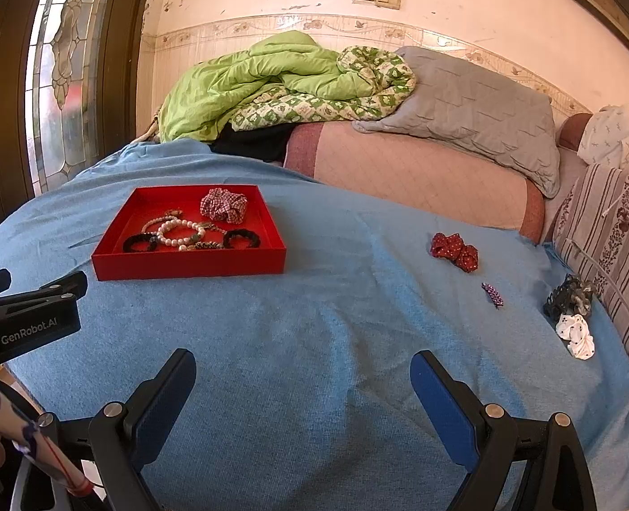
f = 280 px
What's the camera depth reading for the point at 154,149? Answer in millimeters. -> 708 millimetres
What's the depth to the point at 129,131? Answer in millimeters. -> 1022 millimetres
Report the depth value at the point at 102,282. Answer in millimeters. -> 256 millimetres
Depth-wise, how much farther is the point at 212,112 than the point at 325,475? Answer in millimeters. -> 588 millimetres
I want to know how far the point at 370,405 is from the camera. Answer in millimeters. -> 178 millimetres
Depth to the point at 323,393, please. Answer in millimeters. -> 195 millimetres
